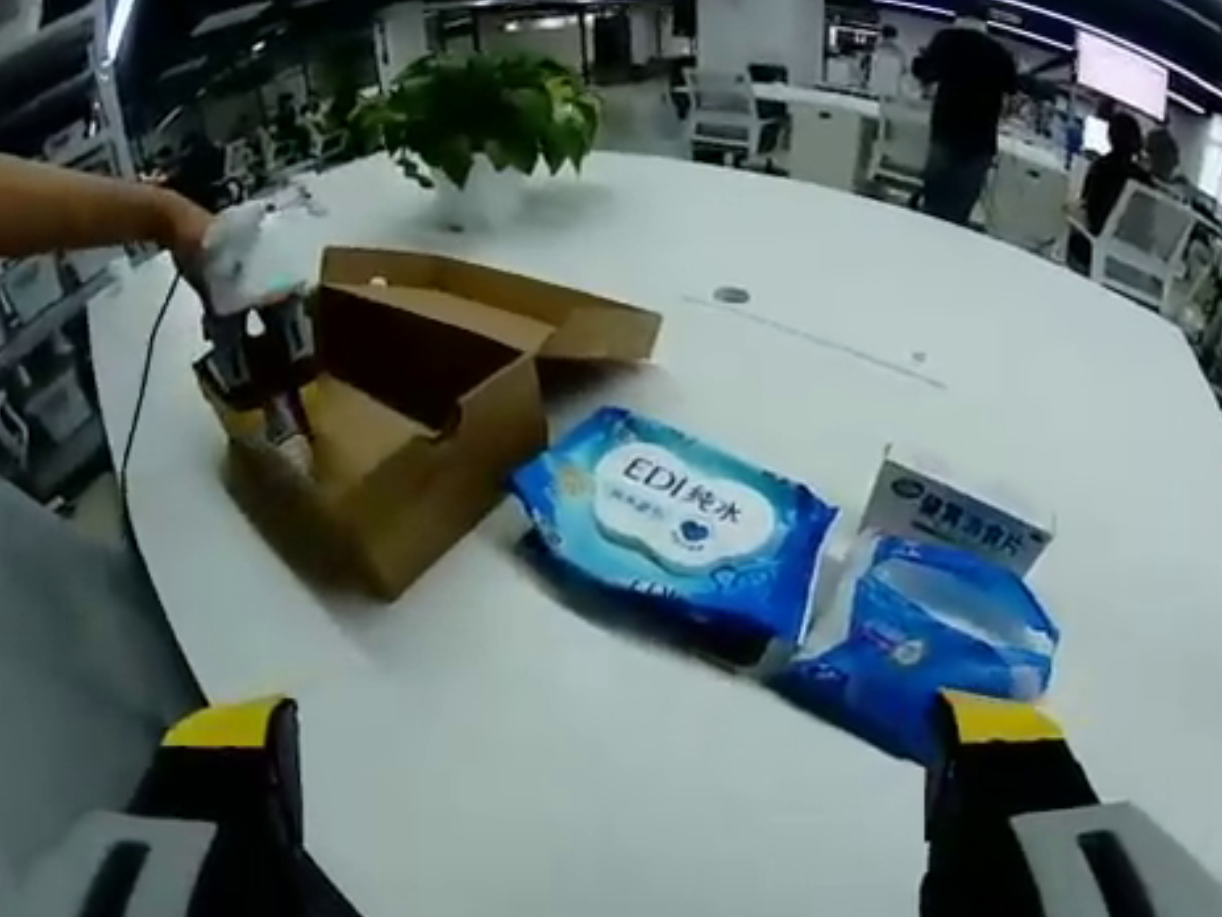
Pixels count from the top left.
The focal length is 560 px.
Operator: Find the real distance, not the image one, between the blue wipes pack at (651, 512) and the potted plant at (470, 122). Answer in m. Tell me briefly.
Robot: I get 0.638 m.
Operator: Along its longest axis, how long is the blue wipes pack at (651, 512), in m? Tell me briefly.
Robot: I make the blue wipes pack at (651, 512) about 0.173 m.
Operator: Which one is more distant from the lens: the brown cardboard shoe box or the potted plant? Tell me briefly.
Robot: the potted plant
